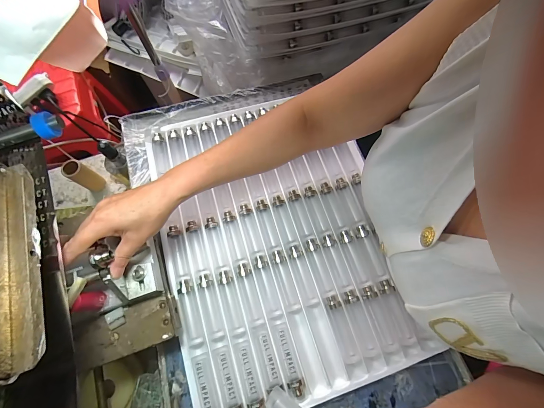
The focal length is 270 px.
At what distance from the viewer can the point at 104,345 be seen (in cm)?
32.0

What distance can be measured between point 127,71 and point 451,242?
1.158 metres

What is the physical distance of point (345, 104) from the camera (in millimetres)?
295

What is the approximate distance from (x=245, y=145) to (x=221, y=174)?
0.151ft

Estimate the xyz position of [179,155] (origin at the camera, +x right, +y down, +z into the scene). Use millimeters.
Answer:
(-155, -82, 455)

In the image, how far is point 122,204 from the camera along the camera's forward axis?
0.933 ft

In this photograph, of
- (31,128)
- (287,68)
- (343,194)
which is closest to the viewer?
(31,128)

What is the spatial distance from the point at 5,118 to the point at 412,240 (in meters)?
0.428

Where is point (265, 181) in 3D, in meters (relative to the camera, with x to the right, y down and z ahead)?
(-0.011, -0.037, 0.436)

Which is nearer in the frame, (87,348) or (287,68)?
(87,348)

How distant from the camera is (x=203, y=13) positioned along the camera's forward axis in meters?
0.571

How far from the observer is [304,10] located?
0.503 metres

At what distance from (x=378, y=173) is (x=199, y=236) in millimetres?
266

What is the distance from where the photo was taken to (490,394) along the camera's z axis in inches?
11.17

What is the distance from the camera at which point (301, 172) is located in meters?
0.450

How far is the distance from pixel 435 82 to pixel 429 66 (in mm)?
17

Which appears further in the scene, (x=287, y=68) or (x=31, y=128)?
(x=287, y=68)

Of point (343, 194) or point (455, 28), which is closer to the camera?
point (455, 28)

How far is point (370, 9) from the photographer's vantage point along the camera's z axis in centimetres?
54.6

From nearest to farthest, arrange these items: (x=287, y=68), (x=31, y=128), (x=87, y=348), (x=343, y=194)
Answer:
(x=31, y=128) → (x=87, y=348) → (x=343, y=194) → (x=287, y=68)

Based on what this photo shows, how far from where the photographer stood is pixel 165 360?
35.8 centimetres

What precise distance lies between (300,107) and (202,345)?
13.22 inches

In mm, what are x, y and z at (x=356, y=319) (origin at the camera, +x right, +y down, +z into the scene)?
(117, 159, 373)
